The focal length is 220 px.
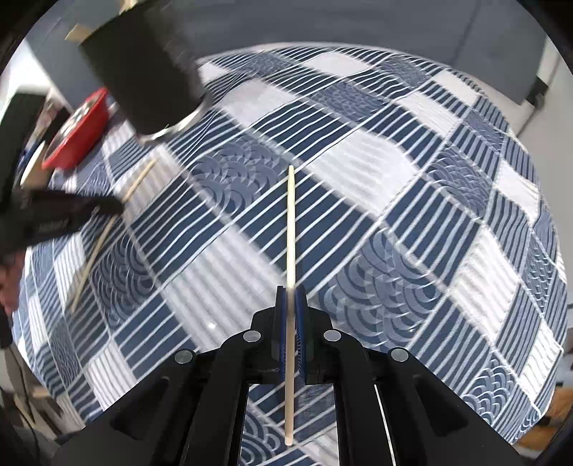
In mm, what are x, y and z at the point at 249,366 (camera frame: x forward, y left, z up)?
(68, 13, -45)

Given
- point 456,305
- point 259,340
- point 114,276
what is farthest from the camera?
point 114,276

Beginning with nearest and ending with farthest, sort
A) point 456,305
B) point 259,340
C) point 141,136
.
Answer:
point 259,340 → point 456,305 → point 141,136

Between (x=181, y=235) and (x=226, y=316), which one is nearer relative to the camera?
(x=226, y=316)

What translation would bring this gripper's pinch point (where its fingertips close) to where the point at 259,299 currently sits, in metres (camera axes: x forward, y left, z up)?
(0.005, 0.018, -0.002)

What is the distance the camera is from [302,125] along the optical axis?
18.7 centimetres

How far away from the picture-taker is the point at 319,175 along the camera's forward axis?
0.16 meters

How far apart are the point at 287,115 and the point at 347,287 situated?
16.9 centimetres

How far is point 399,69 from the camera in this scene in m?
0.22

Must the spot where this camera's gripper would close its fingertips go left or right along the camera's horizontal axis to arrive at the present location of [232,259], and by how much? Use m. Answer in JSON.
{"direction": "left", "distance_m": 0.037}

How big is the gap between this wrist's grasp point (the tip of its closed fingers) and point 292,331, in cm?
1.9

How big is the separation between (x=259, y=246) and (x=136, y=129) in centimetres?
20.8

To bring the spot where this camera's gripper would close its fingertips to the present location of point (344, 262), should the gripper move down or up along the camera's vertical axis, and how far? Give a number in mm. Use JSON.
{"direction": "up", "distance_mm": 21}

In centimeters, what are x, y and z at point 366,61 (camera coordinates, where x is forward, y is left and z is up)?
(23.3, -12.0, 26.3)

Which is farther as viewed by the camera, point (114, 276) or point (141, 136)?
point (141, 136)

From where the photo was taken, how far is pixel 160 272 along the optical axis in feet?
0.48

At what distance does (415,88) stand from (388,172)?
0.18 metres

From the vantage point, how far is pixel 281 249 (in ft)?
0.48

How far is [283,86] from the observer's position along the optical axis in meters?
0.22

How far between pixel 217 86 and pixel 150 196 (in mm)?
181

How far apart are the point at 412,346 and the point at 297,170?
0.500 feet

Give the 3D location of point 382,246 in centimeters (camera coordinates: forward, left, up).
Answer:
(13.9, -6.5, -0.5)

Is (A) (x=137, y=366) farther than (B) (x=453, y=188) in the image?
No

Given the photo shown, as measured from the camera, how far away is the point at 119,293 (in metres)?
0.14

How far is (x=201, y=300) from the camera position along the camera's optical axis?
13.7 cm

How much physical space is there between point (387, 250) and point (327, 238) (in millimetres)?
42

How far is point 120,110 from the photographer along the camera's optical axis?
6.45 inches
